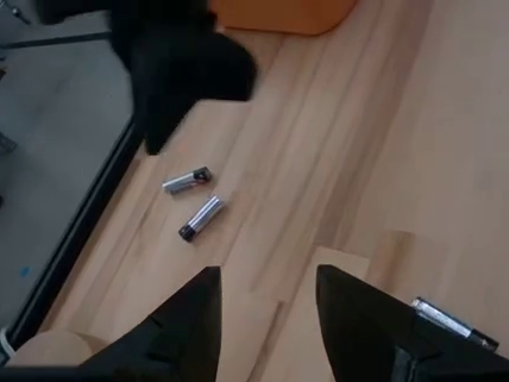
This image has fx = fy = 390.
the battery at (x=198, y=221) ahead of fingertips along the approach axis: 0.230 m.
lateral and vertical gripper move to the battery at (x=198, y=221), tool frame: 0.039 m to the left; 0.067 m down.
